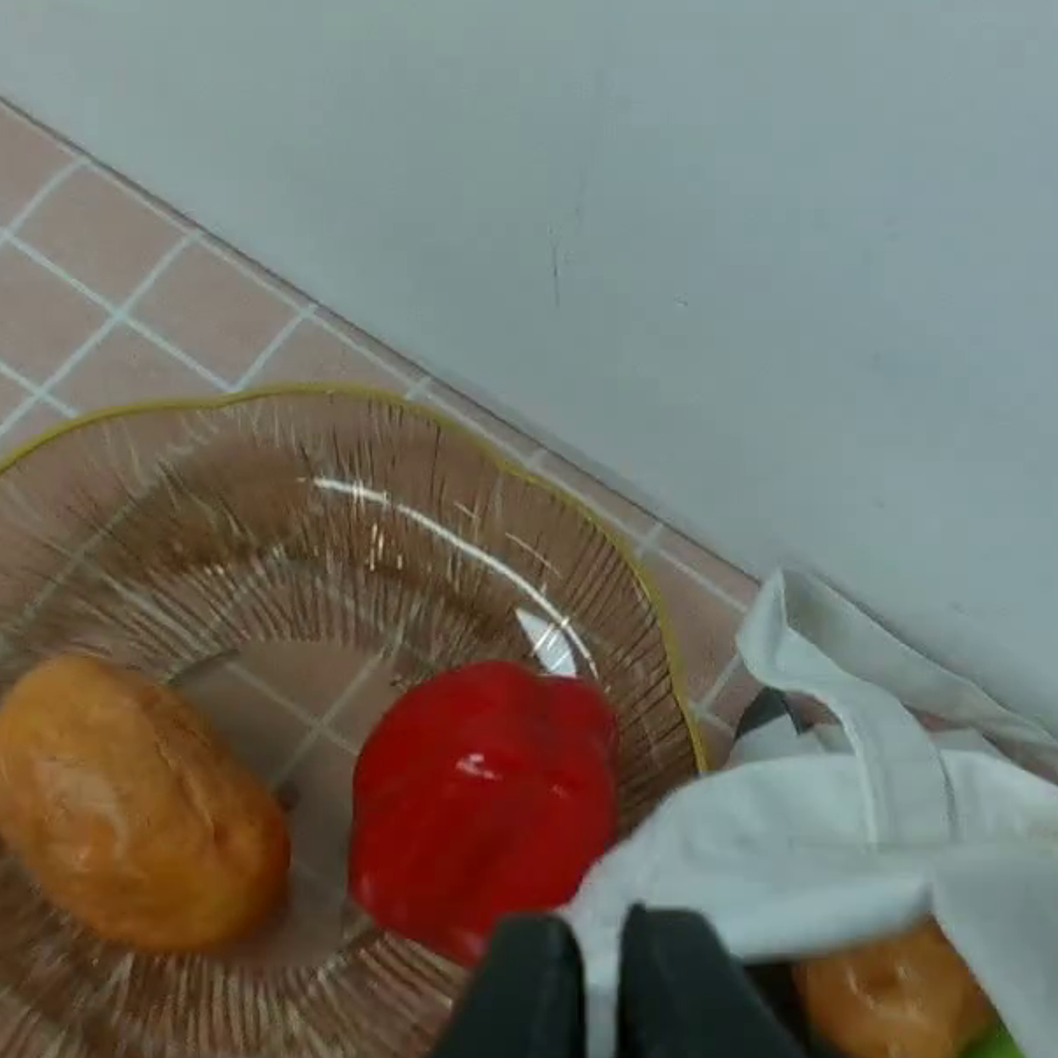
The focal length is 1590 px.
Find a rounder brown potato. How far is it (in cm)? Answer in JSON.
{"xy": [134, 813], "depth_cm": 42.9}
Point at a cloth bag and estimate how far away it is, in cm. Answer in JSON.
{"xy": [881, 827], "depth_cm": 39.4}
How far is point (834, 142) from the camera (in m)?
0.35
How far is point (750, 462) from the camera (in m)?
0.48
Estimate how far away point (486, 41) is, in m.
0.39
